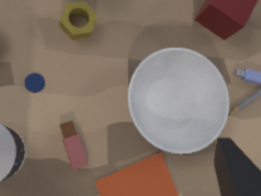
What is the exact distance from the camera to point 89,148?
0.39 meters

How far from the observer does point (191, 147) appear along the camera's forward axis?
1.265 feet

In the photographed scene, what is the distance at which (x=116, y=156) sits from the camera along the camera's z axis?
0.40 m

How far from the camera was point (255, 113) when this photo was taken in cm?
44.4
